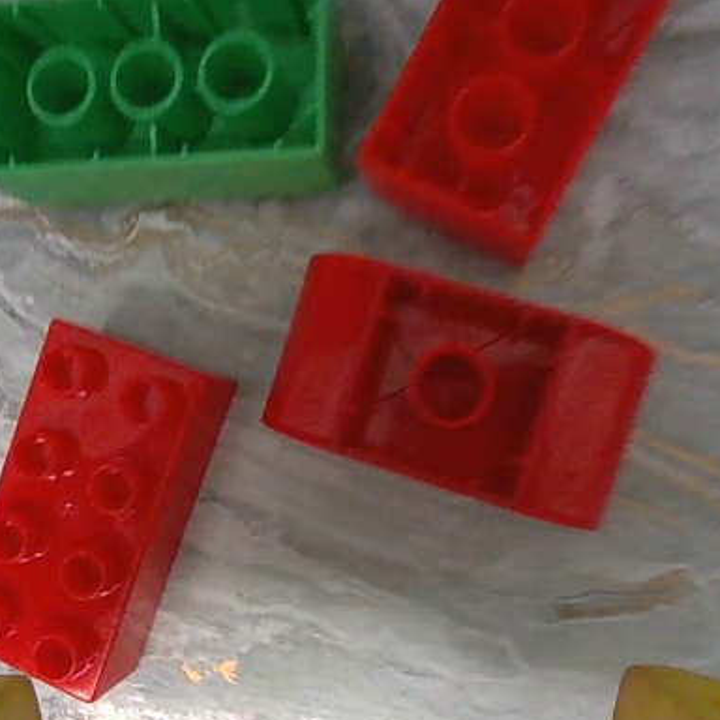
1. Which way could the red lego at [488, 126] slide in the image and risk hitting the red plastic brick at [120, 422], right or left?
Left.
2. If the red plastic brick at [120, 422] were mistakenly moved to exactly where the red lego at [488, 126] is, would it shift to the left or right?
Right.
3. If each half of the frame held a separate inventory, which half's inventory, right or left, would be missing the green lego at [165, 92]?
Right.
